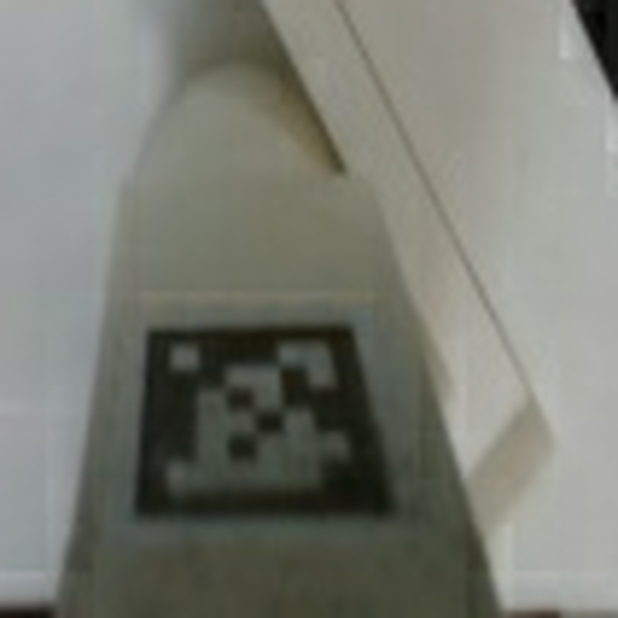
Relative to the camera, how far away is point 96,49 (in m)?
0.13

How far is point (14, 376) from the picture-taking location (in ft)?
0.46

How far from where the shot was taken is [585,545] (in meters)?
0.13

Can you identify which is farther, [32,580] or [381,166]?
[32,580]

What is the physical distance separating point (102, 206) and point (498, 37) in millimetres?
59

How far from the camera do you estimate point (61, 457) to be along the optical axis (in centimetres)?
14.2

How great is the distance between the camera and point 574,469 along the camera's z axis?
13.0 cm

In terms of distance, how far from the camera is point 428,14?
113mm

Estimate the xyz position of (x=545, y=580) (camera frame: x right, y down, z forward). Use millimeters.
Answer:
(32, 21, 133)

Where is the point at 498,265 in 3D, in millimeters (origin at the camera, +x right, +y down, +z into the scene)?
(24, -3, 121)

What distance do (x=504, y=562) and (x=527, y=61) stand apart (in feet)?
0.13

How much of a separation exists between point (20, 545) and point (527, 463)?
77mm

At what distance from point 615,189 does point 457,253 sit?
20mm

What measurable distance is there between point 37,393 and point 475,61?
2.81 inches

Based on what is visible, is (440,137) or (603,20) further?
(603,20)

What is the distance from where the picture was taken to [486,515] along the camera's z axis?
13.1 centimetres

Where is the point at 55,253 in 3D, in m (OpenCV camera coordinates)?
(-0.038, -0.005, 0.136)

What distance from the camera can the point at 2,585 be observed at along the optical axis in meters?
0.14

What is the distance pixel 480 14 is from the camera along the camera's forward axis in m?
0.11

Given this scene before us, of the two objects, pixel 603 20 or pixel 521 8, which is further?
pixel 603 20

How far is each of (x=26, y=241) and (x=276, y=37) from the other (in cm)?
4.1
